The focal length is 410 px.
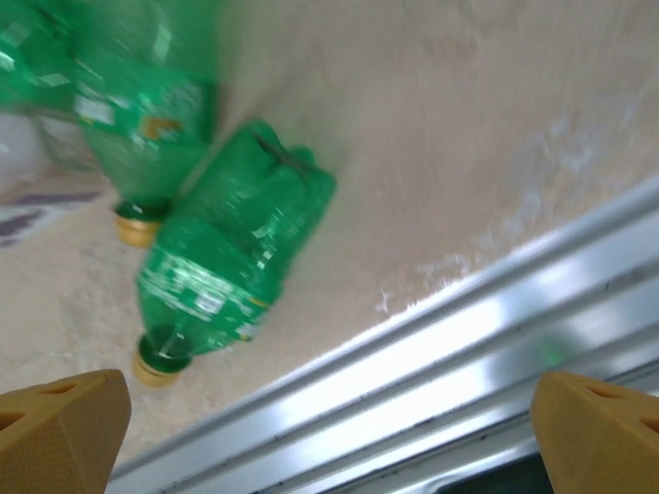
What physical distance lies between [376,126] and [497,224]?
0.255ft

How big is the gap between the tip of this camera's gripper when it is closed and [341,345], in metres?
0.137

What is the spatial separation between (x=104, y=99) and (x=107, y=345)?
0.549 ft

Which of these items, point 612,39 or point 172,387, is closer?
point 612,39

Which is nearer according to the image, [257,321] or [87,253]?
[257,321]

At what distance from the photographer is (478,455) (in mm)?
225

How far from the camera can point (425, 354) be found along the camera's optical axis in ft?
0.733

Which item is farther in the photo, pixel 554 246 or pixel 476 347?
pixel 476 347

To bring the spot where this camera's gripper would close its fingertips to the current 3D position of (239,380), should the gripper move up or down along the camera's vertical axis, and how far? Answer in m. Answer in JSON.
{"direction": "down", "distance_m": 0.049}

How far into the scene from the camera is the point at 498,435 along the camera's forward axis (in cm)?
22.4

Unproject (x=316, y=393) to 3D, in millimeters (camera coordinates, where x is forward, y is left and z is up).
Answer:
(241, 6, -89)

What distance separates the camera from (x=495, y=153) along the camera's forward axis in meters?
0.194

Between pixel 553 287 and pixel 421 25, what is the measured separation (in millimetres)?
144

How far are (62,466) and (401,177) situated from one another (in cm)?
17.5

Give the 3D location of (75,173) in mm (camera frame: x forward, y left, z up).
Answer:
(210, 131, 37)

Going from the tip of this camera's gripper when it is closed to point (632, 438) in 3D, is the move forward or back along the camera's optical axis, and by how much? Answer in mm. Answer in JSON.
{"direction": "back", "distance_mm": 30}

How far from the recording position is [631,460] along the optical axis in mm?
64

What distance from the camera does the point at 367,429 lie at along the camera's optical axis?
240 millimetres

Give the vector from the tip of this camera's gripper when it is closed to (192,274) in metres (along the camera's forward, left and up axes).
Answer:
(0.102, 0.066, 0.019)

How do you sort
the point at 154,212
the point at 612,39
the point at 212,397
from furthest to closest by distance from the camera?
the point at 212,397 > the point at 154,212 > the point at 612,39

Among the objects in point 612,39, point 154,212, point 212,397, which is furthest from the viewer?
point 212,397

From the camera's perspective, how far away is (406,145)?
0.203 meters

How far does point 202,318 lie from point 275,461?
0.381ft

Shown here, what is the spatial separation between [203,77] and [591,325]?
22.4 centimetres

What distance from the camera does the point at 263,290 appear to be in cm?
20.1

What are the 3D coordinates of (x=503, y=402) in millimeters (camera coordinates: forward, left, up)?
(221, -97, -87)

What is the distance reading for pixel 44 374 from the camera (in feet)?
0.936
